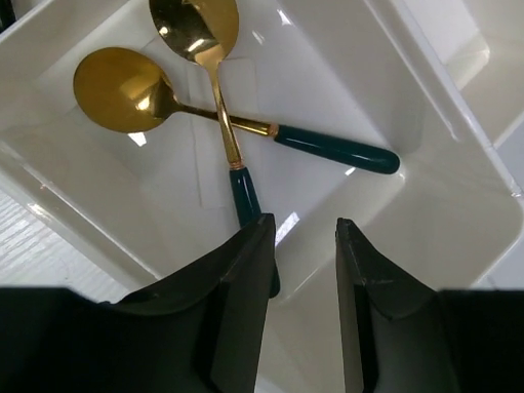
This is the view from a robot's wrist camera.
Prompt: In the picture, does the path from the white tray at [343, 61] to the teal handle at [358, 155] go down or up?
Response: down

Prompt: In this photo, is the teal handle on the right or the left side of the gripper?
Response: right

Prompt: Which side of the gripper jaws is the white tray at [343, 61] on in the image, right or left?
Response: right

